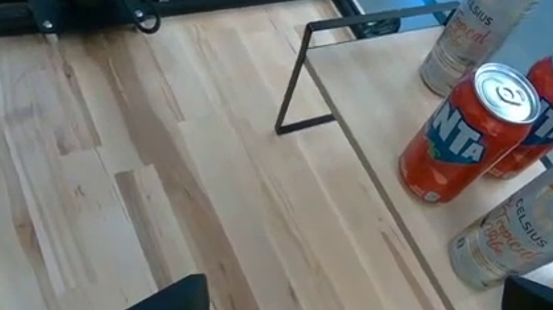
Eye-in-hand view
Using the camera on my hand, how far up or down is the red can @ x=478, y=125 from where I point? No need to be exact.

1 centimeter up

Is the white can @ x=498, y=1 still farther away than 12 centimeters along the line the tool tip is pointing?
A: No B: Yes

B

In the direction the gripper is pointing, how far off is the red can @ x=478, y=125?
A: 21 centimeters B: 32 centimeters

A

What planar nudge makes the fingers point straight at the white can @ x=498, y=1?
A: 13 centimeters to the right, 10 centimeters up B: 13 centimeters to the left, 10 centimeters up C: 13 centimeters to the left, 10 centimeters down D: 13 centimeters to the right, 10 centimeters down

A

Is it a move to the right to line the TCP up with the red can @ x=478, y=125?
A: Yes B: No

A

